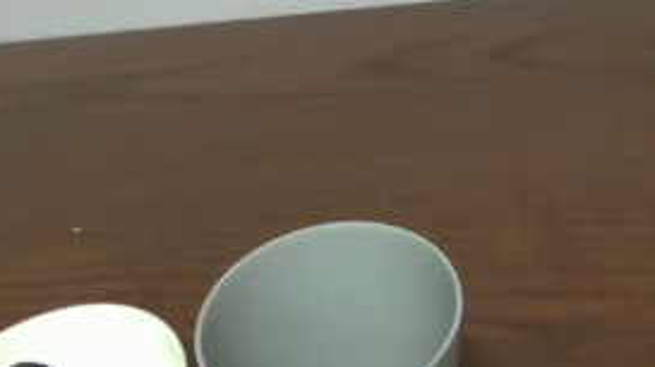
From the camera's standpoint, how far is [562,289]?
332 millimetres

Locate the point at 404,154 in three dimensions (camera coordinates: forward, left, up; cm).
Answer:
(43.3, -4.4, 1.6)

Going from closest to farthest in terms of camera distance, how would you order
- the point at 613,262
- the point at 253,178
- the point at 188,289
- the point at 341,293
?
the point at 341,293 → the point at 613,262 → the point at 188,289 → the point at 253,178

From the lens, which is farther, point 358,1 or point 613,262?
point 358,1

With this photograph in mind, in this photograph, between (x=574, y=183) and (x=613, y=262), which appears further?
(x=574, y=183)

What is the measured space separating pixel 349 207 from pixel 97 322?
7.04 inches

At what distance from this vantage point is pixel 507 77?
18.94 inches

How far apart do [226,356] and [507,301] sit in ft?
0.455

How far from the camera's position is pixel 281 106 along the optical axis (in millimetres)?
497

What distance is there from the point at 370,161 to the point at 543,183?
0.096 m

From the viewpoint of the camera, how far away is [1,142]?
20.26 inches

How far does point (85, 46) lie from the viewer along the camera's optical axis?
61.8 cm

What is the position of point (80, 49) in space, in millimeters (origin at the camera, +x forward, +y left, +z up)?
(615, 187, 104)

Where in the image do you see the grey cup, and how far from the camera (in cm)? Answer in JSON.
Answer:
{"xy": [334, 351], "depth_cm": 27.8}

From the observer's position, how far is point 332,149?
0.447 metres

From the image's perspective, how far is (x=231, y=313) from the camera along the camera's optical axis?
0.251 meters

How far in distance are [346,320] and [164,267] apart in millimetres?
144

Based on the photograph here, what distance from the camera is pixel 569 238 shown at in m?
0.357
